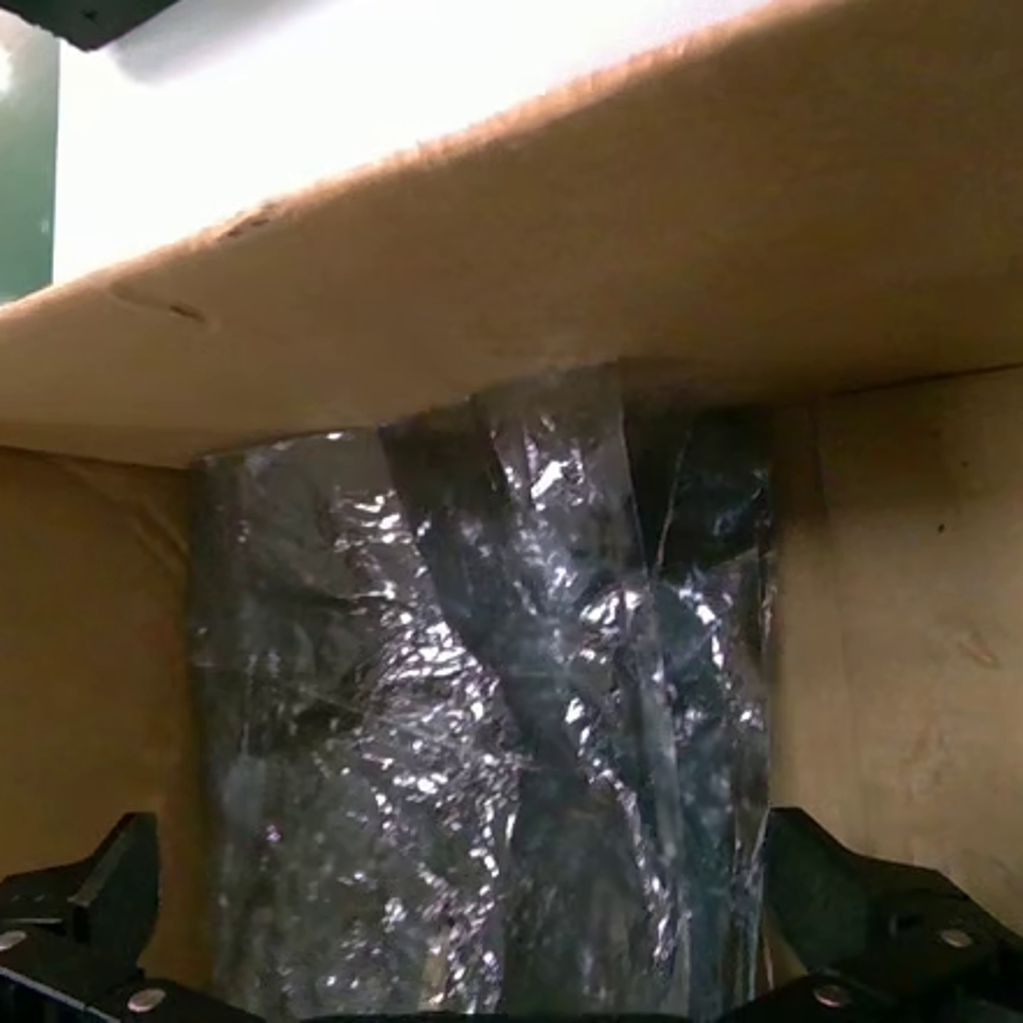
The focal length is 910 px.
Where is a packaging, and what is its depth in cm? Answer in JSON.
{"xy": [495, 722], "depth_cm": 21.9}
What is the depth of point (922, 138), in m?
0.106
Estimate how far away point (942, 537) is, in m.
0.213
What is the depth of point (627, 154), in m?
0.107
